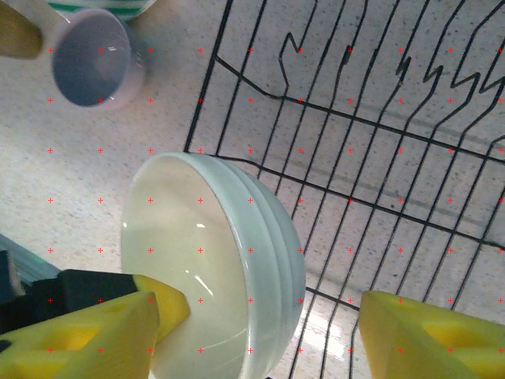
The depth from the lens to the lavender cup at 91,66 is 40.1 centimeters.
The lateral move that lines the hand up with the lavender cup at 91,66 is 21.6 centimeters to the left.
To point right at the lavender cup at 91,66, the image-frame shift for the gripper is up.
